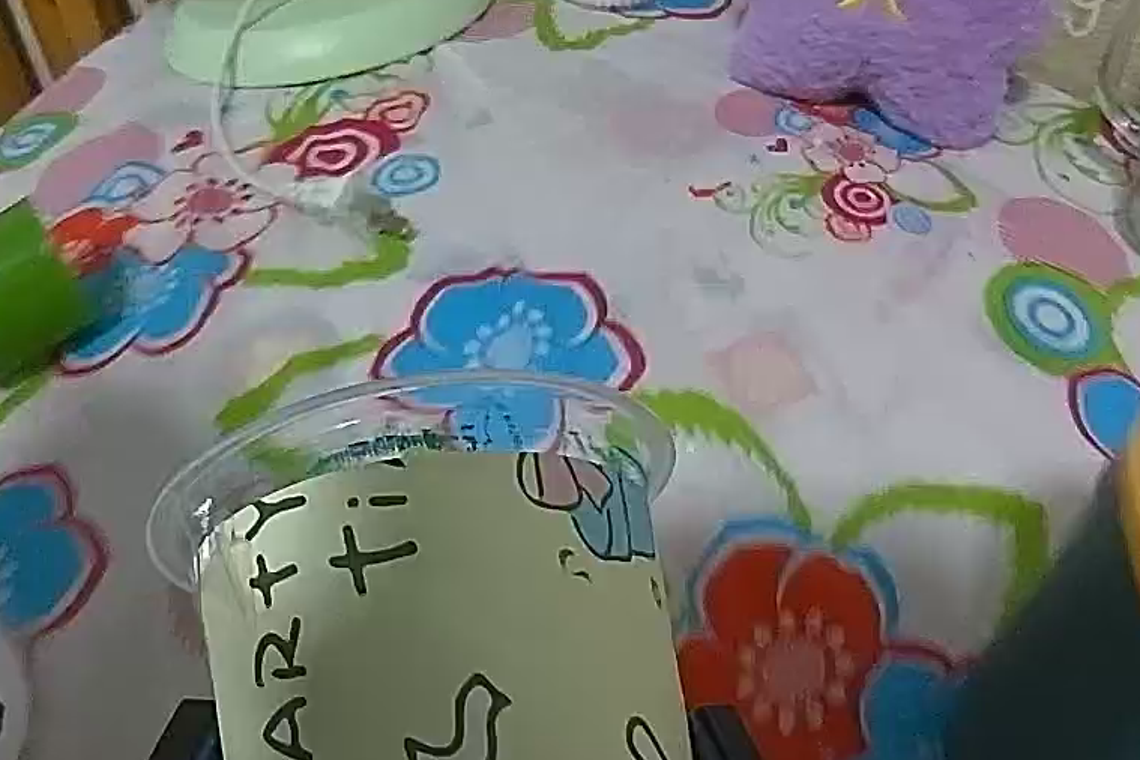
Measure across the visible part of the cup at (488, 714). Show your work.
Actual size ≈ 5.2 cm
Edges: (222, 741), (680, 696)
Size in the image = √((680 - 222)² + (741 - 696)²) = 460 px
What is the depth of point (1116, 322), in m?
0.260
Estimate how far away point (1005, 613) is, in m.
0.205
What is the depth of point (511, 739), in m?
0.089
